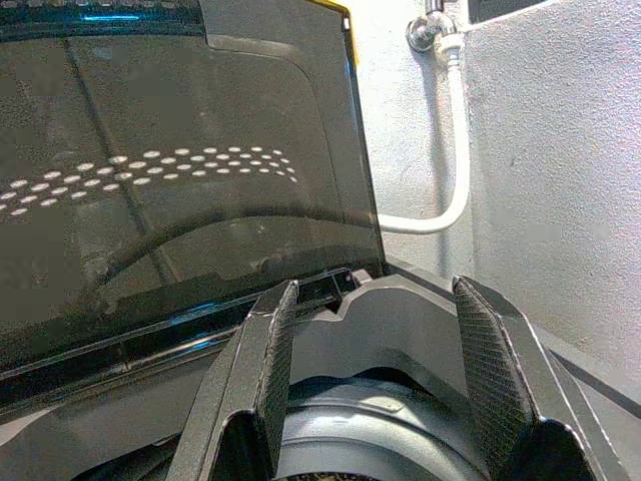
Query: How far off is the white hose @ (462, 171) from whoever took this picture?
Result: ~556 millimeters
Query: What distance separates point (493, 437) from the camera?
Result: ~79 millimeters
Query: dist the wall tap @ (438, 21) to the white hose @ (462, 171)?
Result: ~216 millimeters
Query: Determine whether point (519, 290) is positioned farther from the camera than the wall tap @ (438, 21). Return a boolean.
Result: true
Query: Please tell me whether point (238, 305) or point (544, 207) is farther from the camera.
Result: point (544, 207)
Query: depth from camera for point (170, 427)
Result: ~348 millimeters
